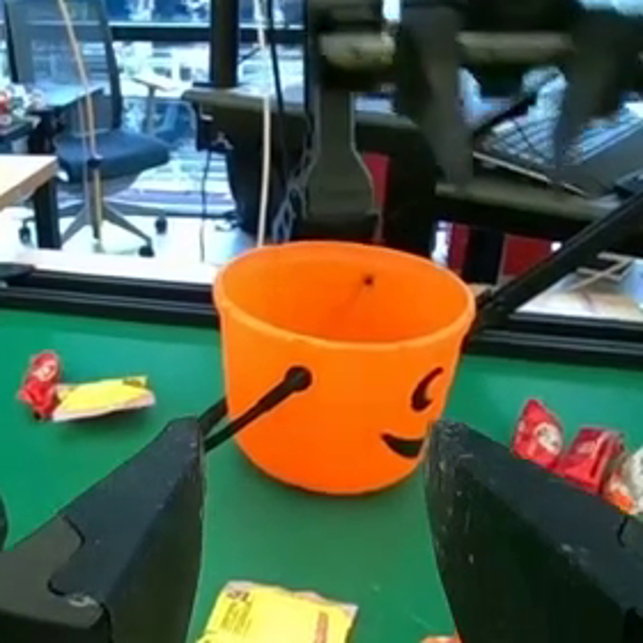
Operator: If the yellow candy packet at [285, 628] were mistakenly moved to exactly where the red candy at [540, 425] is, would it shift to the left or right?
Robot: Right.
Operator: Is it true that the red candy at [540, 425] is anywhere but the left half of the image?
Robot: Yes.
